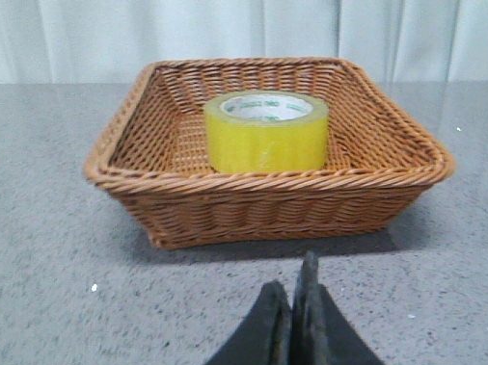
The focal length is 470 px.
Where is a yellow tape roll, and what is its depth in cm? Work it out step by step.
Position in the image: (260, 130)
Opposite edges: (206, 132), (327, 129)
Apparent size = sqrt((327 - 206)^2 + (132 - 129)^2) = 121 px
True size ≈ 10.3 cm
Depth = focal length * true size / apparent size = 470 * 10.3 / 121 = 40.0 cm
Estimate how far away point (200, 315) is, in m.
0.275
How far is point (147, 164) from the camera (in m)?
0.390
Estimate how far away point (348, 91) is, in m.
0.524
